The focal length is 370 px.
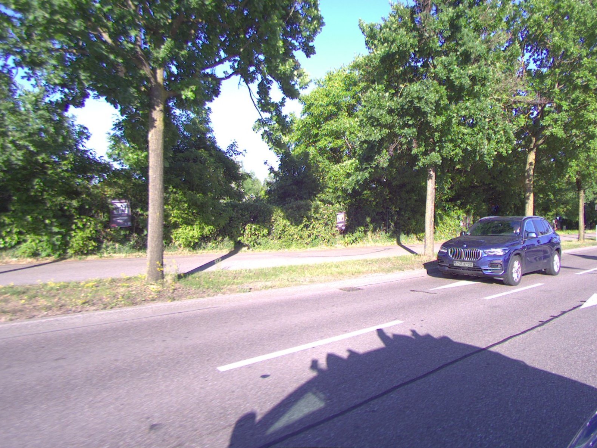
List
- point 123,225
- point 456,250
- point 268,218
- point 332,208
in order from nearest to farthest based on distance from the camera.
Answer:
point 456,250 < point 123,225 < point 268,218 < point 332,208

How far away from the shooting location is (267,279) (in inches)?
349

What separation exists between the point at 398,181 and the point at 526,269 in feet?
31.2

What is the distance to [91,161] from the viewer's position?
11.7 m

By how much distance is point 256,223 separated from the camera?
15.1 m

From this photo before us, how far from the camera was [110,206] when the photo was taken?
11732 millimetres

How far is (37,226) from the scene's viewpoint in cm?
1063

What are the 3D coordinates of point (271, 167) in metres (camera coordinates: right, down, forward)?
(-1.44, -2.91, 19.78)

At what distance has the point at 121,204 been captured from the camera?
12.2 meters

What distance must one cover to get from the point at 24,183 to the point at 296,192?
36.2ft

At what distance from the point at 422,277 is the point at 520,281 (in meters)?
2.40

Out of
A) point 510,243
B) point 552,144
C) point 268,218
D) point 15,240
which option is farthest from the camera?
point 552,144

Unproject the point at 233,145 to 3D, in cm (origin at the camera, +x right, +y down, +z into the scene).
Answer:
(-271, -315, 1557)

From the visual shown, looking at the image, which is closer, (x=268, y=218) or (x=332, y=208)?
(x=268, y=218)

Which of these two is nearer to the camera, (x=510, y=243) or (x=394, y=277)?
(x=510, y=243)

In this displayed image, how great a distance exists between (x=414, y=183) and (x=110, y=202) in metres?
15.4

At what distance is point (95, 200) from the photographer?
11643 millimetres

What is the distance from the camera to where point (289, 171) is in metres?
19.2

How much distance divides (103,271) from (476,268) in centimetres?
928

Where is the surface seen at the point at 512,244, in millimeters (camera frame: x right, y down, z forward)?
(5338, 485, 9000)

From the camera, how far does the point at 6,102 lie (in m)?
7.12

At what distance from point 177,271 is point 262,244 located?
20.0 ft
